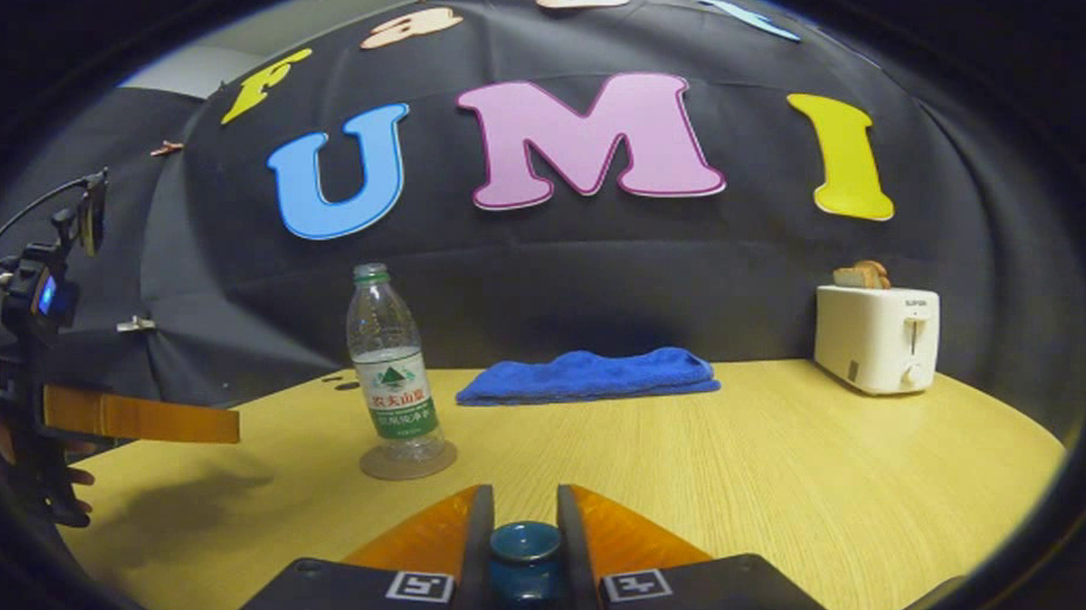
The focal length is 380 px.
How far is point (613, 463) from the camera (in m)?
0.320
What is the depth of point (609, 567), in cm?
7.8
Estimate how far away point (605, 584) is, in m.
0.066
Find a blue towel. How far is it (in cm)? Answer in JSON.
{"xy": [581, 377], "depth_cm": 52.6}
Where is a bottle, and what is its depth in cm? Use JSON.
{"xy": [381, 323], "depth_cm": 31.2}
